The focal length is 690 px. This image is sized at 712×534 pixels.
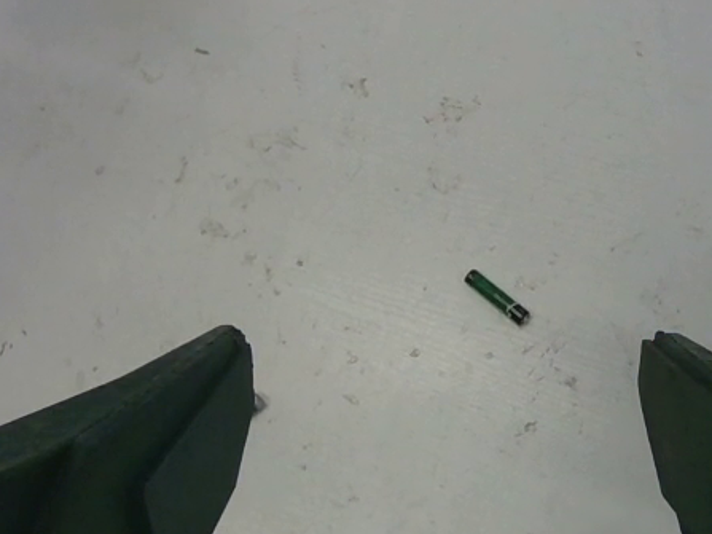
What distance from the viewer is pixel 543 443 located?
14.45 inches

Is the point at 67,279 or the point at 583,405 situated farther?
the point at 67,279

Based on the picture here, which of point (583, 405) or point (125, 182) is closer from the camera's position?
point (583, 405)

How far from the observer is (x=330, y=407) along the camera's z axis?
407mm

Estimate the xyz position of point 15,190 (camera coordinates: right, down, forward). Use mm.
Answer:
(-233, -53, 517)

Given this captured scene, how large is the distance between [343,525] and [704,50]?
362 millimetres

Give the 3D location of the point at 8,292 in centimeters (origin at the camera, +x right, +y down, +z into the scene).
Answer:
(-22.5, 1.6, 49.1)

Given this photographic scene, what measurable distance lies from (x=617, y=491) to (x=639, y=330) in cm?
8.8

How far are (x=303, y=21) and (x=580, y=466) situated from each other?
351mm

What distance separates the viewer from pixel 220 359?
13.5 centimetres

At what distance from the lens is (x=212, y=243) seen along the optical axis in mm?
462

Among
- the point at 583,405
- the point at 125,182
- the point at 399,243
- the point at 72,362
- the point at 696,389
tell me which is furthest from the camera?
the point at 125,182

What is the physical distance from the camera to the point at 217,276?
453 millimetres

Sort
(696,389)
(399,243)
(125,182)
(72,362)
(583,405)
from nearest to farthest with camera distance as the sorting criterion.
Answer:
(696,389) < (583,405) < (399,243) < (72,362) < (125,182)

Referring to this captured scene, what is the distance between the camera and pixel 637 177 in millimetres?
397

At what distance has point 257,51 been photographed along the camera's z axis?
501mm

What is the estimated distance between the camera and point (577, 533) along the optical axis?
349mm

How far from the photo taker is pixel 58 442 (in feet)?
0.29

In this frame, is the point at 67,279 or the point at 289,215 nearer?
the point at 289,215

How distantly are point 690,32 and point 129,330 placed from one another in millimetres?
405

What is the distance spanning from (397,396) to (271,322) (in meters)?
0.09

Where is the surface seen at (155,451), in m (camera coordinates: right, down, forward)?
(-0.029, 0.027, 0.106)

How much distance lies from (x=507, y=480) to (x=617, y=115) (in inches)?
9.06
